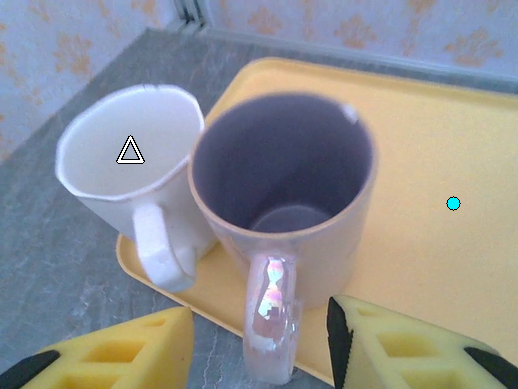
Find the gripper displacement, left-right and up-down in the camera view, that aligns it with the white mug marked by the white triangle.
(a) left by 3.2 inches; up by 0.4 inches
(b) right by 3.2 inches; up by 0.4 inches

(a) left by 3.2 inches; up by 0.4 inches

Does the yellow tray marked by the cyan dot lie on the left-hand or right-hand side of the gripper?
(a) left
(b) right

(b) right

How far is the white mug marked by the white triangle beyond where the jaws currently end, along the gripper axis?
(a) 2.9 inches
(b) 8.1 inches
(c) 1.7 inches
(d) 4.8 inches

(d) 4.8 inches

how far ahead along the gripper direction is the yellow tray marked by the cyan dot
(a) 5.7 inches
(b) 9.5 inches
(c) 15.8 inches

(a) 5.7 inches

